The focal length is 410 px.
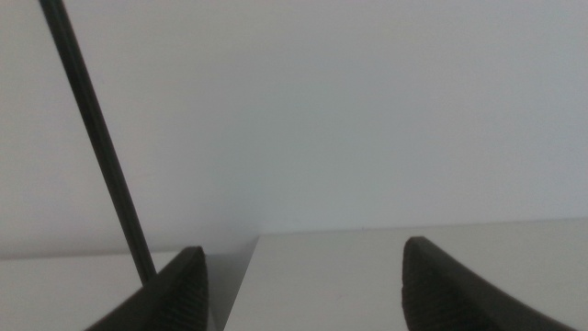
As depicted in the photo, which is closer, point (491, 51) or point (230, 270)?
point (491, 51)

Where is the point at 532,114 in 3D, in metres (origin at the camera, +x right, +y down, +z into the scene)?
(0.304, -0.069, 0.544)

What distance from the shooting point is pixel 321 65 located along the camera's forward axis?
560 millimetres

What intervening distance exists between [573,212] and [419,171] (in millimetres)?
222

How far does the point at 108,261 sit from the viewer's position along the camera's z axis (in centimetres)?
70.0

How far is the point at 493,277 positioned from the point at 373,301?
0.150m

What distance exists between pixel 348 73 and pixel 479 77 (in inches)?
6.54

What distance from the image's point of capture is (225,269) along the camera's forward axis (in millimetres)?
738

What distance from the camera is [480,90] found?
0.542 m

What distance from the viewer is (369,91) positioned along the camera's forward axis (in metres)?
0.564

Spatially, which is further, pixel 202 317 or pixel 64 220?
pixel 64 220

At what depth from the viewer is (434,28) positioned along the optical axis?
1.707ft

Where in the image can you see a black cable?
[96, 138]

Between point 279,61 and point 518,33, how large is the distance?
0.981 ft

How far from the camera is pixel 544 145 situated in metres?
0.558

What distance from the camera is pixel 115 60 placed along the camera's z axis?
1.962 feet

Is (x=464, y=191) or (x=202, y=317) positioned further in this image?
(x=464, y=191)

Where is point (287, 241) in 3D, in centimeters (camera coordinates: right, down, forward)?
(-1.8, 11.7, 66.1)
